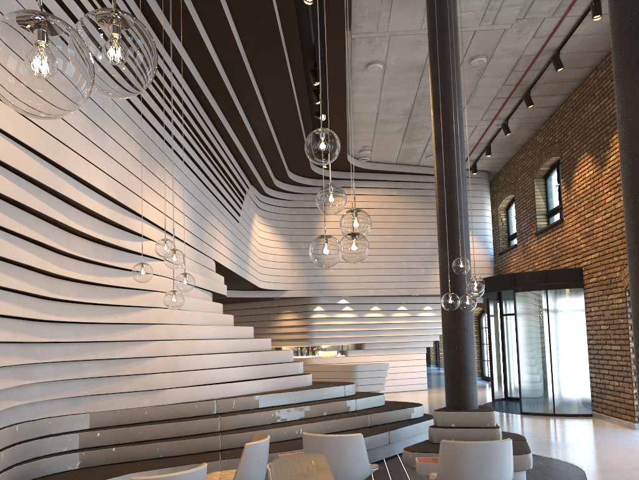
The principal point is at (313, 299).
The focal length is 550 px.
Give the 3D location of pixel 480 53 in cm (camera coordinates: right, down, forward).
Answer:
(274, -401, 898)

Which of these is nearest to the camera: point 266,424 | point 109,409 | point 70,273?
point 70,273

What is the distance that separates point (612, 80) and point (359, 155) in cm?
607

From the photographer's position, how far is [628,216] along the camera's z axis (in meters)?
2.27

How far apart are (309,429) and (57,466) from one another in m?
2.87

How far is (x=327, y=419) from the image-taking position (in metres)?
7.10

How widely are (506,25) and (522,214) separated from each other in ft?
21.2

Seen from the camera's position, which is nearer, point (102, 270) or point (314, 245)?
point (314, 245)

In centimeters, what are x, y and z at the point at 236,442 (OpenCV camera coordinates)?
(-86, 161, 621)

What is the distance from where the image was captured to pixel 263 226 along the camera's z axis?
13.7 m

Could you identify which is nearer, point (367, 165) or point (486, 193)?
point (367, 165)

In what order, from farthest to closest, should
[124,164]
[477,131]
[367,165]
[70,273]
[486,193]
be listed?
[486,193] > [367,165] > [477,131] > [124,164] > [70,273]

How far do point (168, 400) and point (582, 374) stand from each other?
7.81m

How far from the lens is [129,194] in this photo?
17.3ft

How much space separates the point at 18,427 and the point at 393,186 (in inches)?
463

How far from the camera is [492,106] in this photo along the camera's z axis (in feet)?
36.3

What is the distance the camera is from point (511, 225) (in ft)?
50.9

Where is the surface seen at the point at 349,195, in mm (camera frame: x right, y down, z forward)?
(974, -2768, 14622)

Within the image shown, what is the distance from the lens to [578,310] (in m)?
10.3

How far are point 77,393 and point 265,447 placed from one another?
2164 millimetres

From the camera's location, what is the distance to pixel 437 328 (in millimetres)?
16604

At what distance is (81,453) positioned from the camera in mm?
5418

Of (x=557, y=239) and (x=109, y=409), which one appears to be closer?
(x=109, y=409)
